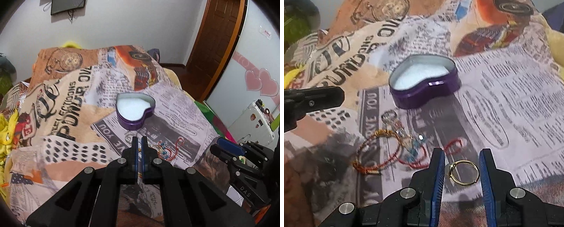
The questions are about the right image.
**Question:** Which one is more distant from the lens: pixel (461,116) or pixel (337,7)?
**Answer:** pixel (337,7)

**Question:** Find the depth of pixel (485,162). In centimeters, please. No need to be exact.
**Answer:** 10

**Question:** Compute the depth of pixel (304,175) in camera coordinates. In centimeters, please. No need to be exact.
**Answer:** 19

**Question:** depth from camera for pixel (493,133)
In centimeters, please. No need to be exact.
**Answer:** 21

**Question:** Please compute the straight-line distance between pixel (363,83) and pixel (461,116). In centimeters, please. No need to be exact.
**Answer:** 19

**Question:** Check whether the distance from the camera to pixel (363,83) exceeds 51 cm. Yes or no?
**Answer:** No

